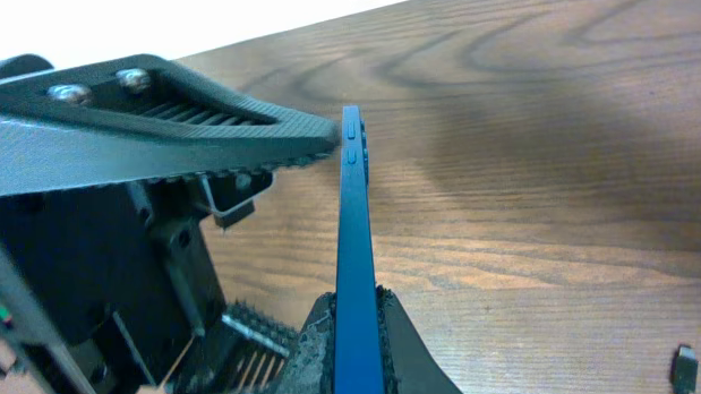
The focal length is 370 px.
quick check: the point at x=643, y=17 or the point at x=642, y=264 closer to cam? The point at x=642, y=264
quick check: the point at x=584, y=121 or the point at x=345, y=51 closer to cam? The point at x=584, y=121
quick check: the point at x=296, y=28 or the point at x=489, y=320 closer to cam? The point at x=489, y=320
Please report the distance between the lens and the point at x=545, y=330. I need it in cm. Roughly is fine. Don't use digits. Thirty centimetres
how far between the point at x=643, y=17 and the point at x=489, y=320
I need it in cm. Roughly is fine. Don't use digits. Thirty-three centimetres
